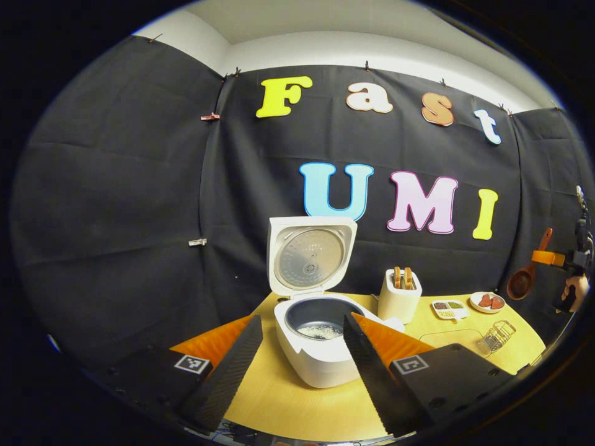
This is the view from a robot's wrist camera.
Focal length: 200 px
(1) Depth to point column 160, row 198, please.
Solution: 664 mm.
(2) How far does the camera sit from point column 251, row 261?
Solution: It's roughly 953 mm from the lens.
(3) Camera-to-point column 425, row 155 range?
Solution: Roughly 736 mm.
